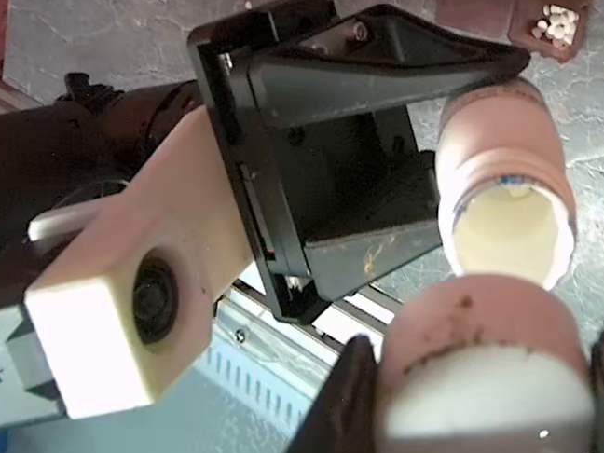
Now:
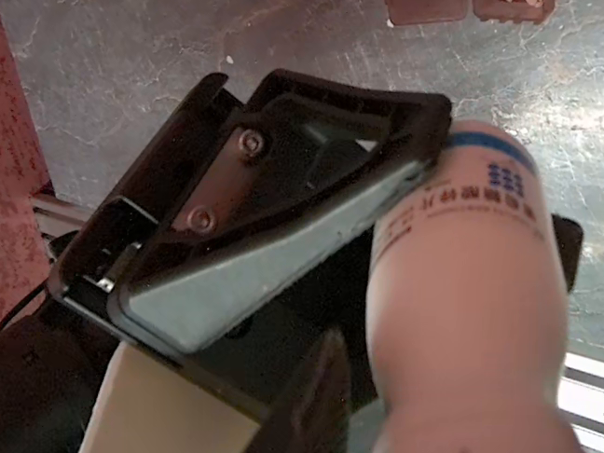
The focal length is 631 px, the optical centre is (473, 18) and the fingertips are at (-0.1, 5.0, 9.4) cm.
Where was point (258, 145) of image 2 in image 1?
[363, 36]
